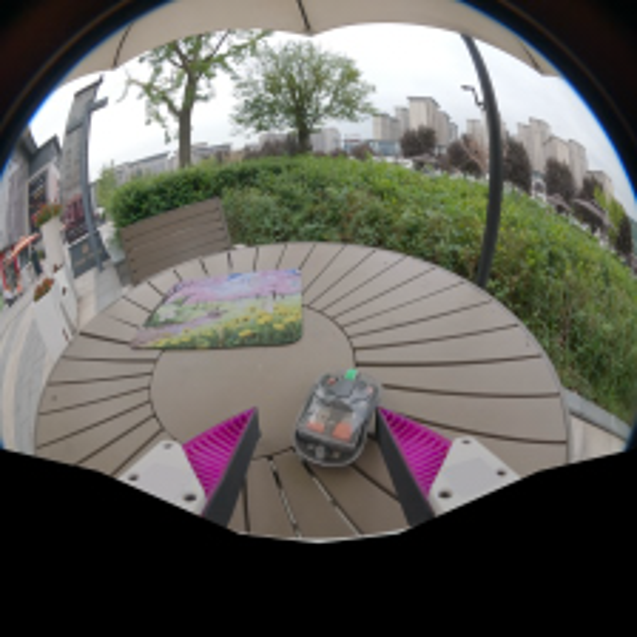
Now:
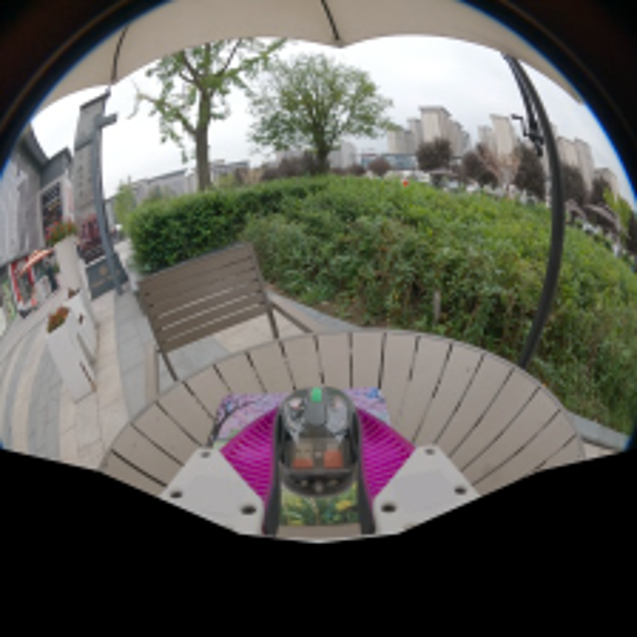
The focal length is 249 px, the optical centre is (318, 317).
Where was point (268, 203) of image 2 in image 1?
[245, 180]
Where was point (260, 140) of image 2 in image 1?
[242, 122]
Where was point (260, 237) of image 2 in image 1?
[234, 209]
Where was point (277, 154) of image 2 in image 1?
[259, 137]
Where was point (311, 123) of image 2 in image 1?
[293, 106]
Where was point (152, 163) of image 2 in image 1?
[137, 144]
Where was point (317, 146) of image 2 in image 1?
[297, 128]
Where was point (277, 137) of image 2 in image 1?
[258, 119]
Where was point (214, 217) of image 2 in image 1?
[193, 192]
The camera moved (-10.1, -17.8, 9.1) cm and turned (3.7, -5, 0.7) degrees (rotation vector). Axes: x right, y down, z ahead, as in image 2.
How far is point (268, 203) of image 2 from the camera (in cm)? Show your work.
In image 1: (245, 180)
Lens distortion: too large to triangulate
Depth by eye ≈ 348.7 cm
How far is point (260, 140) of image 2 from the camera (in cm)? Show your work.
In image 1: (242, 122)
Lens distortion: too large to triangulate
Depth by eye ≈ 449.5 cm
